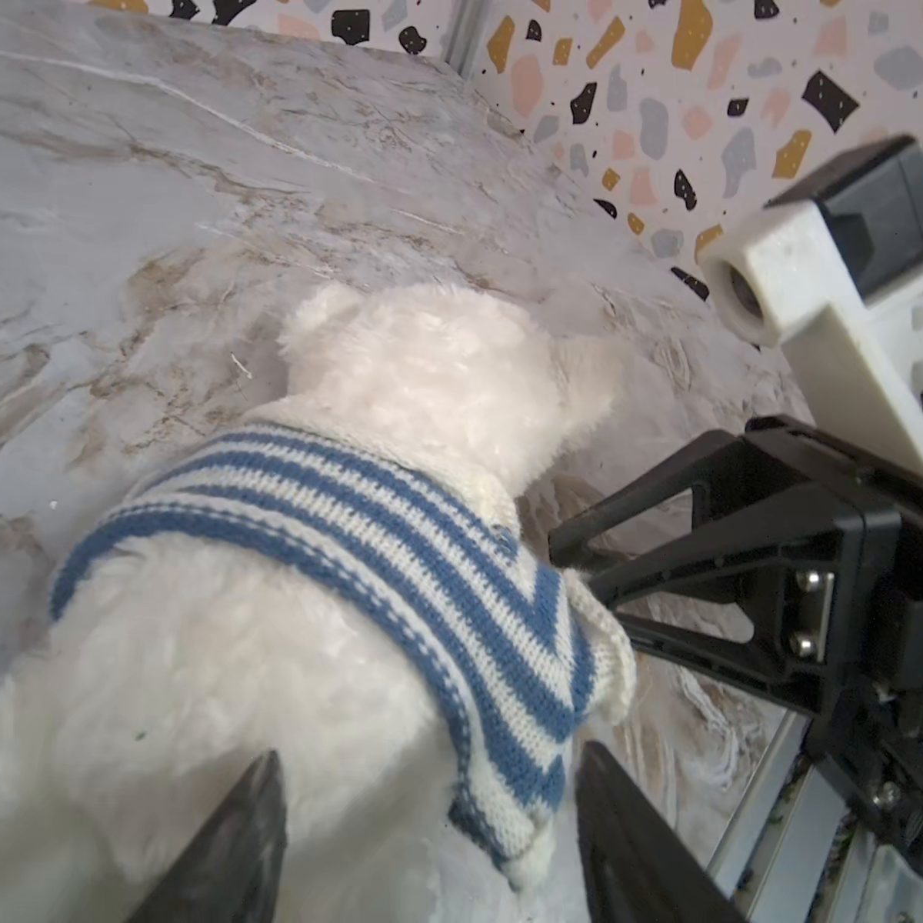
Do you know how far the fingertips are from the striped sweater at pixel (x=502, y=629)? 4.0 cm
